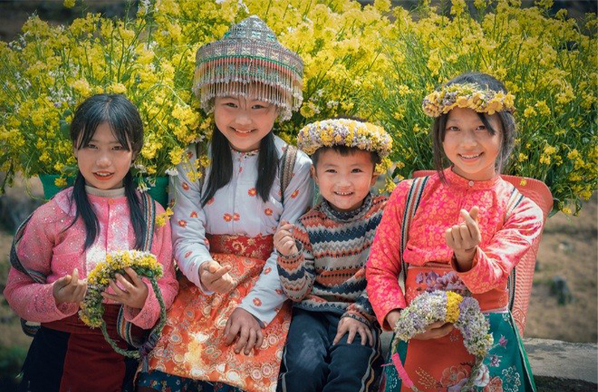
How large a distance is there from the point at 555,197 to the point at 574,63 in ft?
2.16

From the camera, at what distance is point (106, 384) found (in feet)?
9.99

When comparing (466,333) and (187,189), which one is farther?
(187,189)

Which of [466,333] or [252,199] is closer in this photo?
[466,333]

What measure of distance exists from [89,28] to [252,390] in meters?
1.70

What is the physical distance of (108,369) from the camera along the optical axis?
3068mm

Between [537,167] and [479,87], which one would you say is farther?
[537,167]

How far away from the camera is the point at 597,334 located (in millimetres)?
6984

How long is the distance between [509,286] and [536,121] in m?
0.82

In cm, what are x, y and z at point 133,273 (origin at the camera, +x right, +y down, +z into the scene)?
(-61, 29, 289)

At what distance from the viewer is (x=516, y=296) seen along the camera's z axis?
3.07 m

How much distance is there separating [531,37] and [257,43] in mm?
1236

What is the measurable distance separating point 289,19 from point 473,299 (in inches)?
67.6

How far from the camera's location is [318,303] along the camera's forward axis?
317cm

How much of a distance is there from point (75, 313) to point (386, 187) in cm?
144

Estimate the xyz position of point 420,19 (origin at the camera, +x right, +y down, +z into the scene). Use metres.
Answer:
(0.63, -0.91, 4.03)

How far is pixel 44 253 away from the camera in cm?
307

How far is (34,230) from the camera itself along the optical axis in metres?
3.07

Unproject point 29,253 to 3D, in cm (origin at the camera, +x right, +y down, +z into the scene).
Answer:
(-106, 22, 306)

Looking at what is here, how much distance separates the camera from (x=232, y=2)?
11.9 feet

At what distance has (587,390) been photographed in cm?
372
